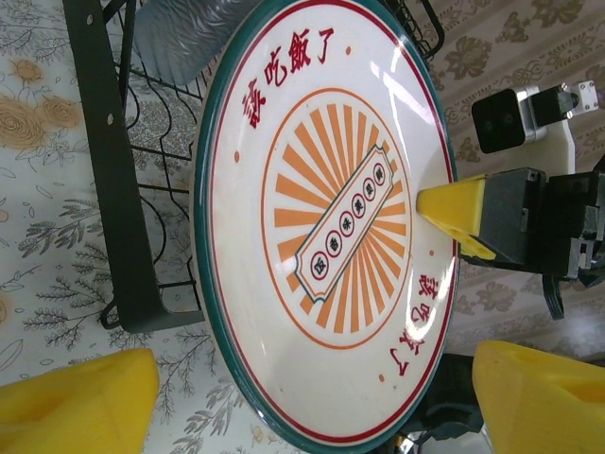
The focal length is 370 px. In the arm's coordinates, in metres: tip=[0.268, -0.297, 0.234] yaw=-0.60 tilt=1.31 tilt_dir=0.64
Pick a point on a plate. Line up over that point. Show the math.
Plate: at (328, 281)
Where the gripper would land: (241, 384)
Gap right in the picture ~ 0.041 m
Gap up in the picture ~ 0.053 m
Picture right, in the arm's axes = (cos(yaw), sin(yaw)) = (cos(-0.60), sin(-0.60)) = (0.825, -0.565)
Picture up, in the arm's axes = (-sin(yaw), cos(yaw)) = (0.565, 0.825)
Move = gap right * picture right + gap up * picture up = 0.041 * (0.825, -0.565) + 0.053 * (0.565, 0.825) = (0.064, 0.021) m
New position = tip + move = (0.268, -0.297) + (0.064, 0.021) = (0.332, -0.276) m
Distance to move = sqrt(0.064**2 + 0.021**2) = 0.067 m
Lined up already (within 0.02 m)? 0.067 >= 0.02, so no
